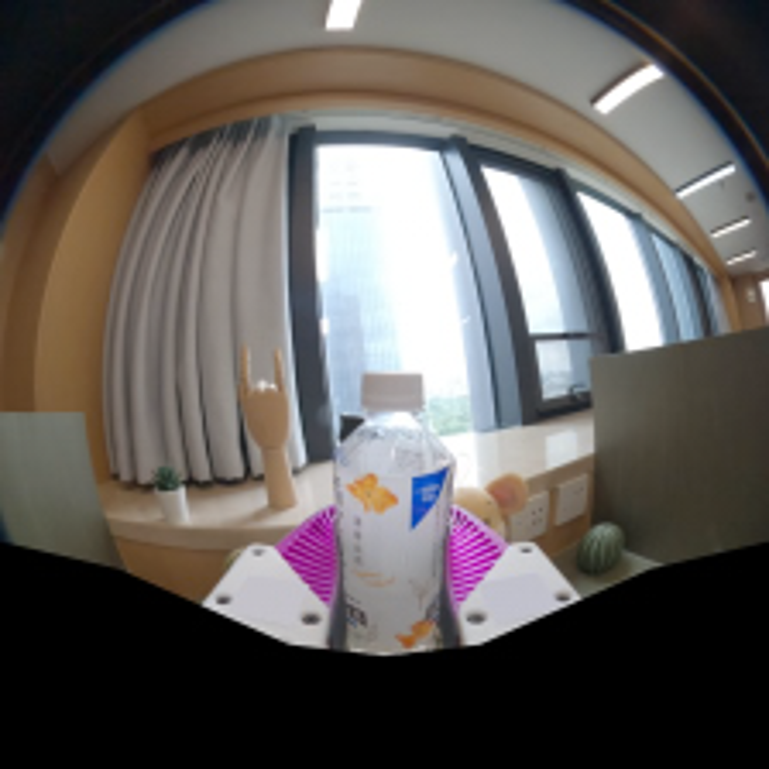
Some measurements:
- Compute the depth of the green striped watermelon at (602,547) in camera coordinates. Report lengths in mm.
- Approx. 349 millimetres.
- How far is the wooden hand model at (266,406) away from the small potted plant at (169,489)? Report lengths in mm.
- Approx. 229 millimetres.
